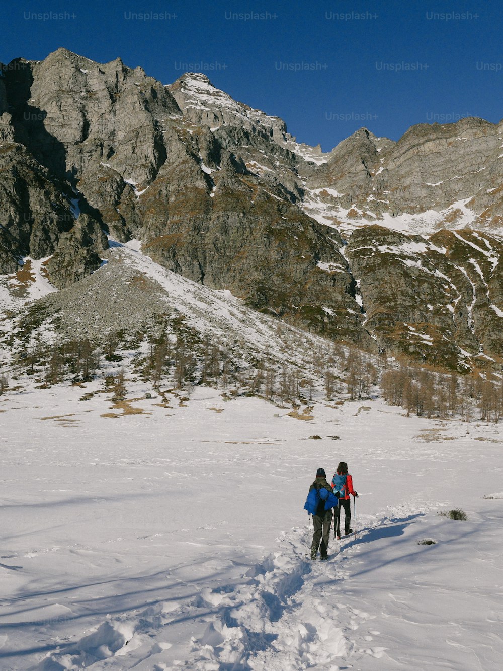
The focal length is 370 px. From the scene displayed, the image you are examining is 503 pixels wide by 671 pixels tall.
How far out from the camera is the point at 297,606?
738 cm

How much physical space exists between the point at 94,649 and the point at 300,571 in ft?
18.1

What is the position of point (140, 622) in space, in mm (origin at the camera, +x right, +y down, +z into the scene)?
(-1779, 4594, 5906)

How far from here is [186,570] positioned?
8.36 m

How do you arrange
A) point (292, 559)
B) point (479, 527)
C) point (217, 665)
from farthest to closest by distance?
point (479, 527) > point (292, 559) > point (217, 665)

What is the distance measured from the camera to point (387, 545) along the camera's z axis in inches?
444

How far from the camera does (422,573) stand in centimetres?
894

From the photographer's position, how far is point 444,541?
11336 mm

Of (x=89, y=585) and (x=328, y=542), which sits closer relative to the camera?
(x=89, y=585)

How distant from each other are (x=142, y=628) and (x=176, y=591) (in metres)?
1.51

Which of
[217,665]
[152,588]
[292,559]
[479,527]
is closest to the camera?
[217,665]

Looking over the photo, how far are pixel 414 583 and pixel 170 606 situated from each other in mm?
5462

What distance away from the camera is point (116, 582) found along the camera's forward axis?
745cm

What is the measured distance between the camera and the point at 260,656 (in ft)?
18.5

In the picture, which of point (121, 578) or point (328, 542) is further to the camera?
point (328, 542)

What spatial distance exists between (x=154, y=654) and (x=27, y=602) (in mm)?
2680

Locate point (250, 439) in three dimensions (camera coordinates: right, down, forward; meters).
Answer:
(-0.18, 14.59, 51.97)

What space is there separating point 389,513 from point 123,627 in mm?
12644

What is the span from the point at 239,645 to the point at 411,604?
3.62 meters

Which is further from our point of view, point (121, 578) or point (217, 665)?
point (121, 578)

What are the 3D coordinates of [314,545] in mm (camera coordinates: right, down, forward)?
(1804, 6001, 10523)

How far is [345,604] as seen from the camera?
721 centimetres

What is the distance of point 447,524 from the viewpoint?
13.1 metres
